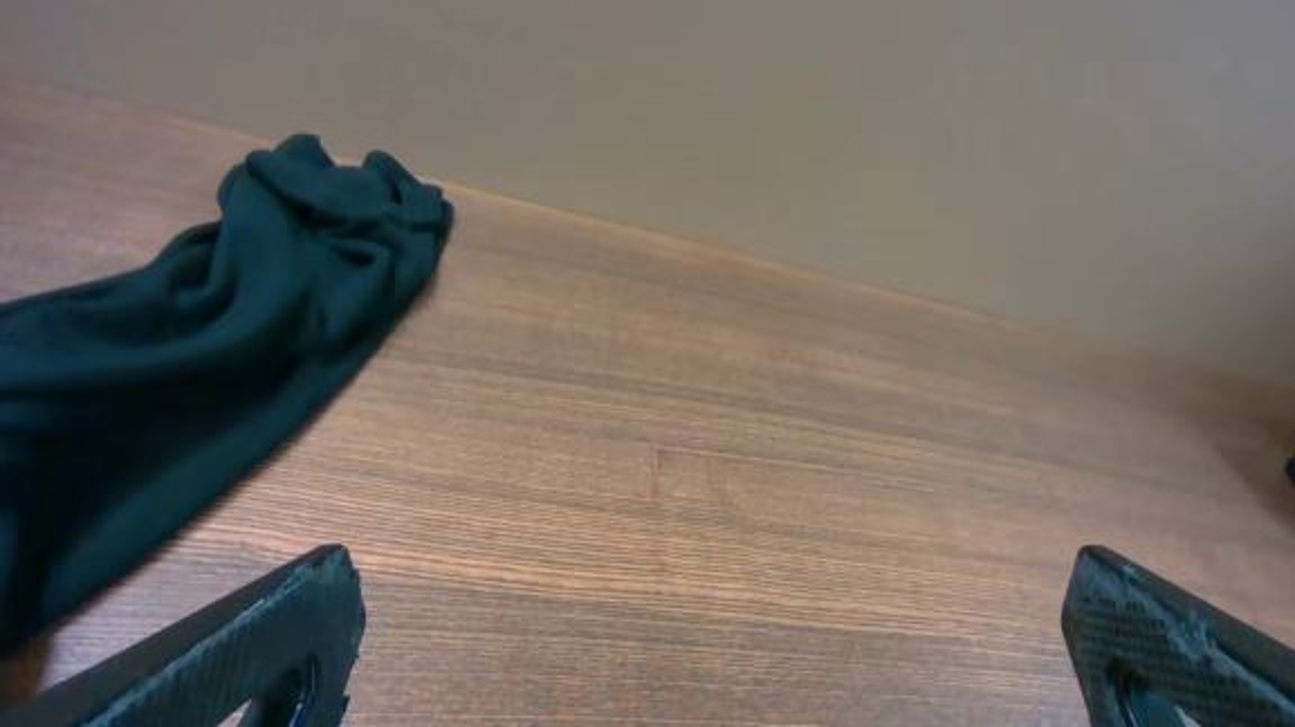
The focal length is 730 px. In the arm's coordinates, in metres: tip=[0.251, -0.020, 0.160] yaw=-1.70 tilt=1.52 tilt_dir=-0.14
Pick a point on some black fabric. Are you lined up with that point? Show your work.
Black fabric: pixel (176, 360)
Where the gripper would land if it went straight down: below the image
Error right in the image ≈ -0.178 m
Error up in the image ≈ 0.170 m
Image right, in the arm's axes = (cos(yaw), sin(yaw)) = (cos(-1.70), sin(-1.70)) = (-0.129, -0.992)
Image up, in the arm's axes = (-sin(yaw), cos(yaw)) = (0.992, -0.129)
Move = error right * image right + error up * image up = -0.178 * (-0.129, -0.992) + 0.170 * (0.992, -0.129) = (0.192, 0.155) m
Goal = tip + move = (0.251, -0.020) + (0.192, 0.155) = (0.443, 0.135) m
Distance to move = sqrt(0.192^2 + 0.155^2) = 0.247 m
Lined up (within 0.02 m)? 0.247 >= 0.02, so no
